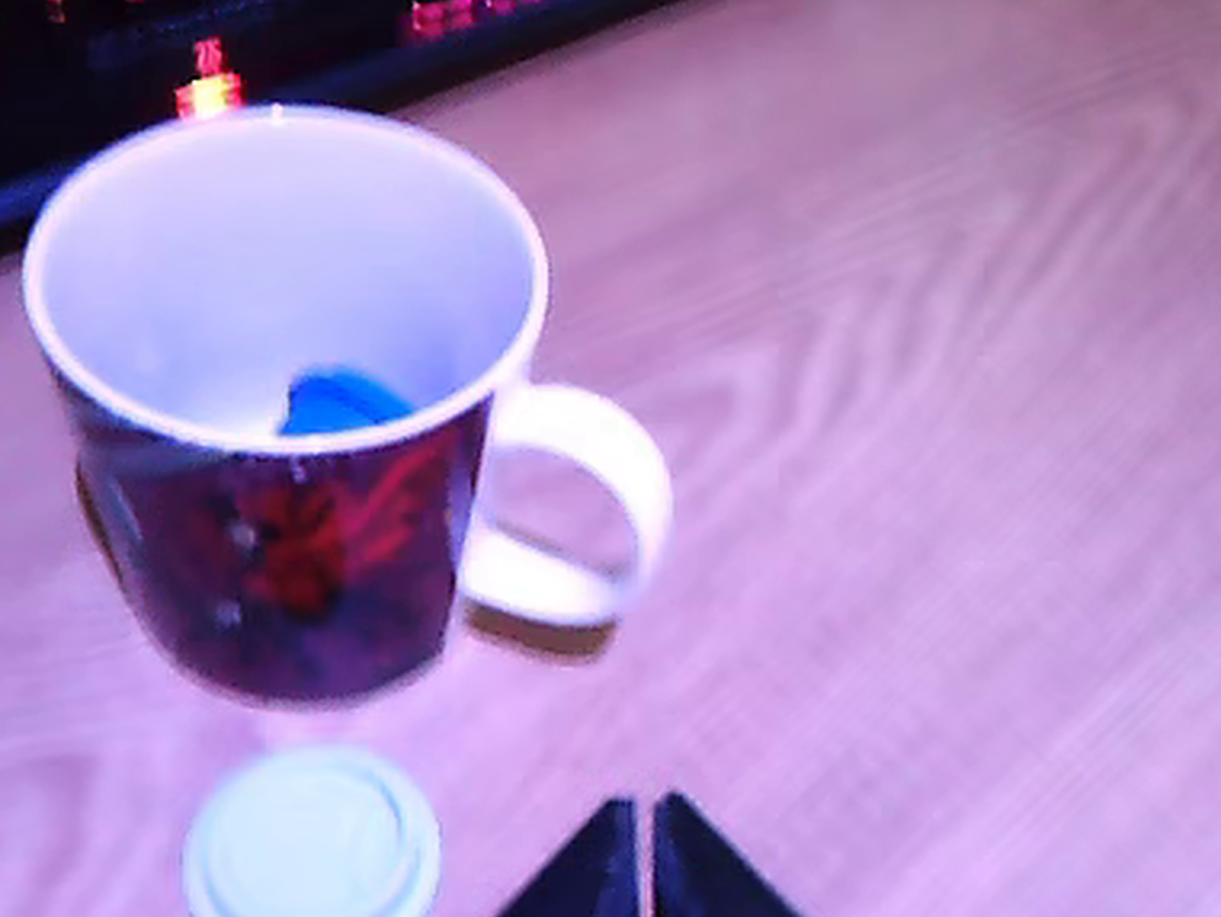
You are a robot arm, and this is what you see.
Input: Turning the picture a quarter turn counterclockwise, is the white handle then below or above the mug?
Output: Above
Input: To push the mug toward the white handle, should I put my hand on the right or left side of the mug, as seen from the camera?
Output: Left
